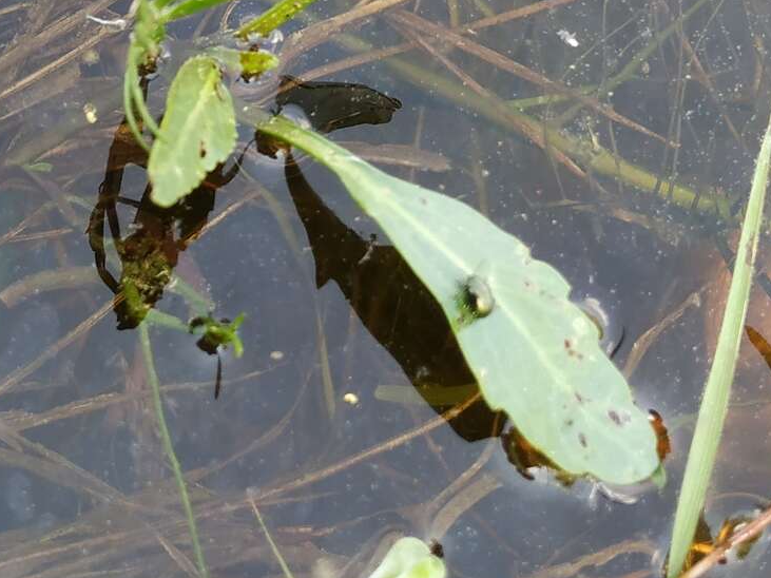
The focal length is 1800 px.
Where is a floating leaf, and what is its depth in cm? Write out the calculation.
Pixel: (502, 319)
Endpoints: (268, 115), (649, 474)
Span in pixels = sqrt((649 - 268)**2 + (474 - 115)**2) = 523 px
Actual span ~ 8.7 cm
Depth = focal length * actual span / span in pixels = 1800 * 8.7 / 523 = 29.9 cm
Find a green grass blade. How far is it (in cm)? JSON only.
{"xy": [723, 368], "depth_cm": 30.7}
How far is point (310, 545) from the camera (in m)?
0.30
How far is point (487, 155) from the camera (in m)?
0.34
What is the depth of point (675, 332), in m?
0.32
